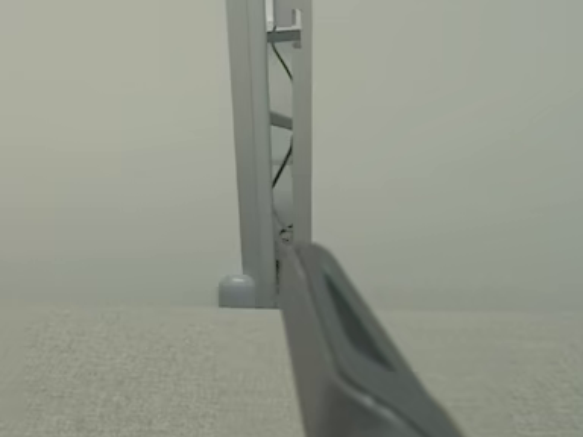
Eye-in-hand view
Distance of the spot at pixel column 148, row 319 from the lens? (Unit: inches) 18 in
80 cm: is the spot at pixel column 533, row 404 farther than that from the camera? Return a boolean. false
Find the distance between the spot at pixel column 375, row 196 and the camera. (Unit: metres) 0.75 m
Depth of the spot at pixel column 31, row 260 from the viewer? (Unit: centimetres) 76 cm
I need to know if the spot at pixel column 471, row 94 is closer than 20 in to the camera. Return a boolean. false
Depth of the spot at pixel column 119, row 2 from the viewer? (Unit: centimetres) 66 cm
